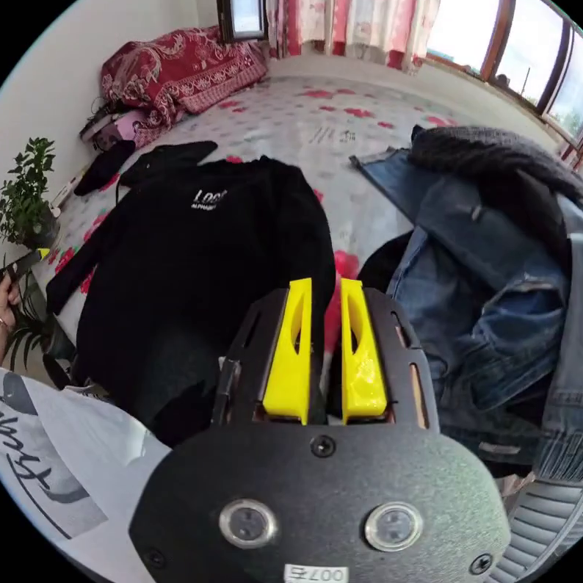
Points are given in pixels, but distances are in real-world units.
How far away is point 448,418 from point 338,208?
0.469 meters

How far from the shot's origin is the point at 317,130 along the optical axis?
652 mm

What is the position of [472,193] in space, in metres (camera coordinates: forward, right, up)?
(0.280, 0.356, 0.198)

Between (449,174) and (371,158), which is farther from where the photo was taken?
(371,158)

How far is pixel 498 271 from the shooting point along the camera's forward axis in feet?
0.693

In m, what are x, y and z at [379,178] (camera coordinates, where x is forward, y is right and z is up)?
(0.489, 0.238, 0.315)

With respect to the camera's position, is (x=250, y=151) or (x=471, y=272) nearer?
(x=471, y=272)

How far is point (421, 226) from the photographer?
1.199 feet

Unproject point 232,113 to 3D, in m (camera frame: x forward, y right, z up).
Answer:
(0.812, -0.334, 0.908)

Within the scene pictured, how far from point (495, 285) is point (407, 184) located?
1.271ft

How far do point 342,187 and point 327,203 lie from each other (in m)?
0.083

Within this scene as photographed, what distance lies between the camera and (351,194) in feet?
1.548

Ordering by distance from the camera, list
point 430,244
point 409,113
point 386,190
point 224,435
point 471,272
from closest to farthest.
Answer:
point 224,435 < point 471,272 < point 430,244 < point 386,190 < point 409,113

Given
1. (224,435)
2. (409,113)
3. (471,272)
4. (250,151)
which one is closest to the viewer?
(224,435)

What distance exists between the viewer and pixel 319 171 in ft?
1.707

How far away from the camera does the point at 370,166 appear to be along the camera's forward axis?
0.517 meters

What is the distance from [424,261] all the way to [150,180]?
80.2 cm

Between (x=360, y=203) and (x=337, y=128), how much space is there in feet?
1.595

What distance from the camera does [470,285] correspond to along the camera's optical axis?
0.288 m

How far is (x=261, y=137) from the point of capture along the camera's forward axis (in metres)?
0.643

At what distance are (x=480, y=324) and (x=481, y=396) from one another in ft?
0.262

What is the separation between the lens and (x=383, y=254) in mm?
367

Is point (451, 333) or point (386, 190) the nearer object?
point (451, 333)
